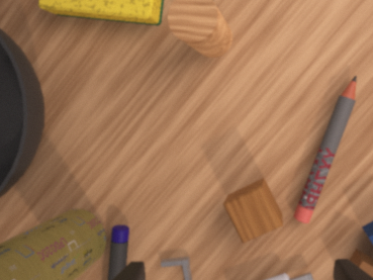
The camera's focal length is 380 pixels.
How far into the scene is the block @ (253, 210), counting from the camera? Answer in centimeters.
Around 27.9 centimeters.
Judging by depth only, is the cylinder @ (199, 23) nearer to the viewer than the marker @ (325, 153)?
Yes.
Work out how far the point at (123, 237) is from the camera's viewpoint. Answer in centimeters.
Around 32.9 centimeters.
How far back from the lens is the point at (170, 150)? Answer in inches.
Around 12.8 inches.
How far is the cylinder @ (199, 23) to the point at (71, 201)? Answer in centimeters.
Around 20.7 centimeters.
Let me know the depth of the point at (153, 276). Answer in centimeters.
Around 34.0 centimeters.
